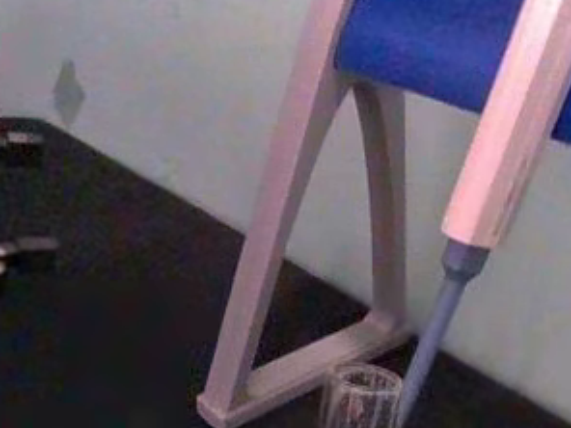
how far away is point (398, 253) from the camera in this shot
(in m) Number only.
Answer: 0.484
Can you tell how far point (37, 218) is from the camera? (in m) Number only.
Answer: 0.654
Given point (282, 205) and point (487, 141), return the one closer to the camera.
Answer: point (487, 141)
